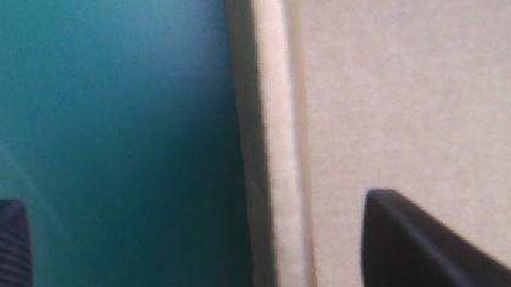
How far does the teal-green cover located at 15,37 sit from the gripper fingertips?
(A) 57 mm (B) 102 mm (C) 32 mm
B
